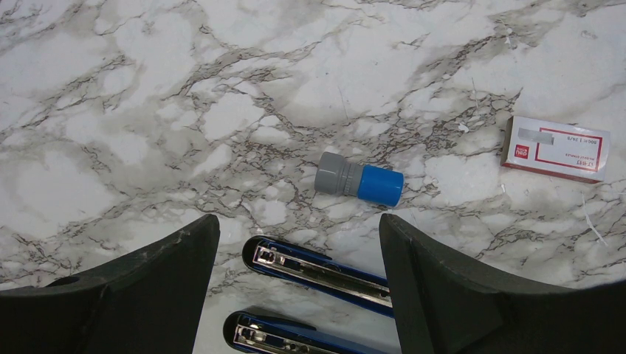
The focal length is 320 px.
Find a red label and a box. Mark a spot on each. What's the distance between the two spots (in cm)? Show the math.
Red label: at (523, 149), depth ≈ 24.2 cm
Box: at (553, 149), depth ≈ 23.9 cm
Offset across the image ≈ 2.1 cm
Depth offset = 24.2 − 23.9 = 0.3 cm
Total distance = √(offset across the image² + depth offset²) = √(2.1² + 0.3²) = 2.1 cm
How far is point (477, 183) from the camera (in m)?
0.253
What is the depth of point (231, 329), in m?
0.234
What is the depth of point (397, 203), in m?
0.241
